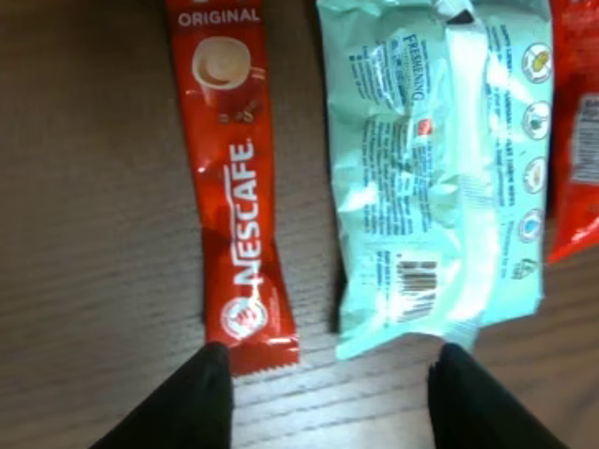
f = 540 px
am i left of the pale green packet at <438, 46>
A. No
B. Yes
B.
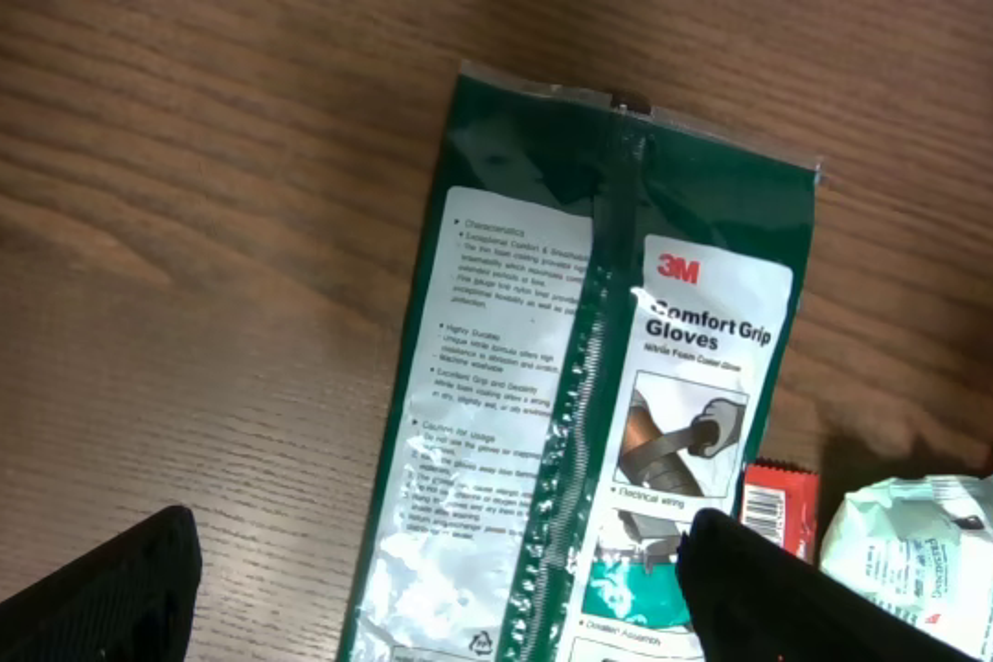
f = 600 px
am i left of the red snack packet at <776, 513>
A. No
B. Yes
B.
